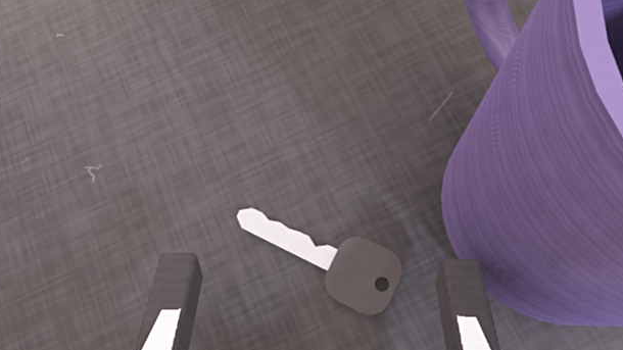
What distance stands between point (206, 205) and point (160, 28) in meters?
0.065

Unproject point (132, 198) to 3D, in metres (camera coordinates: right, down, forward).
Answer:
(-0.055, 0.007, 0.161)

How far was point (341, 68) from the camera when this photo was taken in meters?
0.166

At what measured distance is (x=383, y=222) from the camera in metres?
0.152

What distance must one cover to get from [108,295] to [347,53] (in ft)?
0.342

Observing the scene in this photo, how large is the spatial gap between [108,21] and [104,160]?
50 millimetres

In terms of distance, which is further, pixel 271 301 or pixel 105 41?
pixel 105 41

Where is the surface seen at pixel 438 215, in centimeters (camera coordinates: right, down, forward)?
(3.7, 1.2, 15.1)

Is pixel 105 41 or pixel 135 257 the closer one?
pixel 135 257

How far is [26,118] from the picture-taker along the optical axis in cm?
17.1

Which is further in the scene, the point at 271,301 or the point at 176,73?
the point at 176,73

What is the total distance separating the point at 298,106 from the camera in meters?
0.164

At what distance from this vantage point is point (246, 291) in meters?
0.150

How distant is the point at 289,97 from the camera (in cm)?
16.5

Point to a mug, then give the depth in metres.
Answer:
(554,158), 0.070 metres

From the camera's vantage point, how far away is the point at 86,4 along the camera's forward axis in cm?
18.1

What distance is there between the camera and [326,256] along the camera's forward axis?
14.8 centimetres

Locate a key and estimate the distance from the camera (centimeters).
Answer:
(340, 264), 14.6 centimeters
